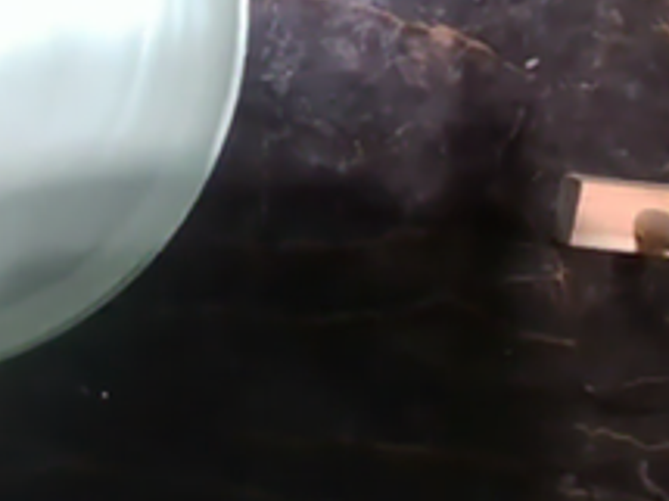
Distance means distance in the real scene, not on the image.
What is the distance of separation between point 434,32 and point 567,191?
5.9cm

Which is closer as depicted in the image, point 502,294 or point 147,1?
point 147,1

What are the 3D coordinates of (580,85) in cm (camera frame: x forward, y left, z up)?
(41.4, -7.0, 4.7)

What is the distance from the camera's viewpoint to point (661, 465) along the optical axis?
0.44 meters

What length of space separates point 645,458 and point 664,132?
101 mm

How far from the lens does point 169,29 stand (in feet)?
1.26

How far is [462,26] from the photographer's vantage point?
0.41 meters

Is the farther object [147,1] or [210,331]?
[210,331]

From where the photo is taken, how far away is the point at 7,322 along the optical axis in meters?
0.39

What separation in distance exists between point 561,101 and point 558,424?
0.322 feet

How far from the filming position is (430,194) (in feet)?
1.36

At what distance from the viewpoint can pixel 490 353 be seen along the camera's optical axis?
0.43 metres

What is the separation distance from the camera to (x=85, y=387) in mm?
410

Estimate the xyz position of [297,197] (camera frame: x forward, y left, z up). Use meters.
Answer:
(0.409, 0.011, 0.015)

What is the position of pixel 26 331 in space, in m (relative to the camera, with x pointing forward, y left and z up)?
(0.384, 0.085, -0.022)

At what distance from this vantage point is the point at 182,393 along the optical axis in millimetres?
415

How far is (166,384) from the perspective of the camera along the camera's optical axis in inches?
16.31

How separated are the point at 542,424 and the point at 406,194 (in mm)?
85

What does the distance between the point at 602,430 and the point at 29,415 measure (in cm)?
17.5
